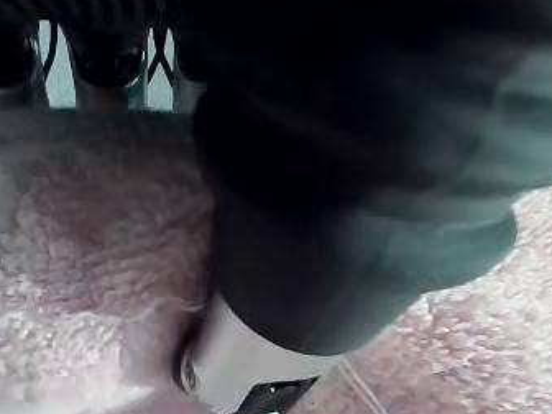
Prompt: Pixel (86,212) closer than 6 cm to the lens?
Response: No

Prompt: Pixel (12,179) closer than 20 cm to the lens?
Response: Yes

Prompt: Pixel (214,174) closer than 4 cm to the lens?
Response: No

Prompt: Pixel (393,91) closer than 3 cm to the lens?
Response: No

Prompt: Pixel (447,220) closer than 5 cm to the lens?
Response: No

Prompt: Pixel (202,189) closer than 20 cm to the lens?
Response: Yes

